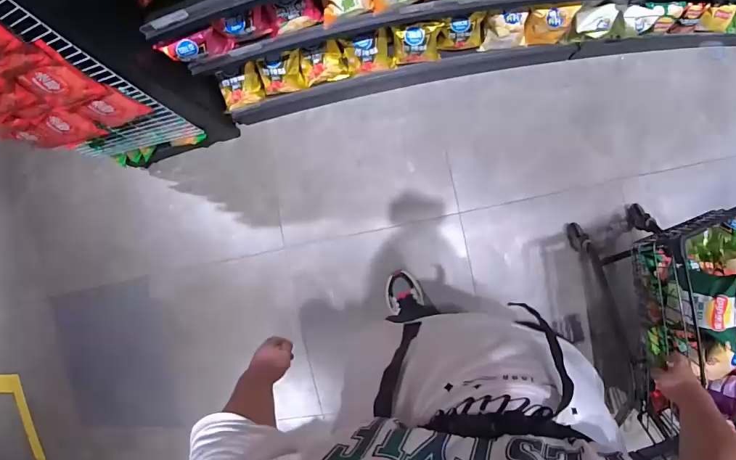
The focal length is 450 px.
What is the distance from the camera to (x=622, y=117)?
55.31 inches

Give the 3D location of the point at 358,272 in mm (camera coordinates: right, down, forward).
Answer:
(-32, 140, 1466)

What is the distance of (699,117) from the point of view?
1400 millimetres

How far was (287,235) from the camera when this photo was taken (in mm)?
1520

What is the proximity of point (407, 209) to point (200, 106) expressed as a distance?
73.2 cm

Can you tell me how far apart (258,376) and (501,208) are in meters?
1.036

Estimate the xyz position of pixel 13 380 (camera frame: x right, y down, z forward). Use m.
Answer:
(-1.940, 0.807, 1.746)

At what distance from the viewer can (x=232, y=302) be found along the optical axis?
5.097 feet

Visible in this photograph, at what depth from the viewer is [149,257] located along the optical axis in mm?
1599

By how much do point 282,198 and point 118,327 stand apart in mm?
894

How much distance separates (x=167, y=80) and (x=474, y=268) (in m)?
1.100

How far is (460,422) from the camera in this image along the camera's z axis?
35.7cm

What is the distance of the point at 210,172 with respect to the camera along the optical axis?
1.534 m

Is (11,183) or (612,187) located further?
(11,183)

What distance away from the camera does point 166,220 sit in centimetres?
158.2

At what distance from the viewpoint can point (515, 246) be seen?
1433mm

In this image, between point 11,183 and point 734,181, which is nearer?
point 734,181

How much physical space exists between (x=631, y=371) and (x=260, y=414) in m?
0.992

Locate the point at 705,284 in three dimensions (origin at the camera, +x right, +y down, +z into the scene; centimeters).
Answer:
(68.6, 11.2, 71.6)

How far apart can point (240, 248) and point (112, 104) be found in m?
0.746
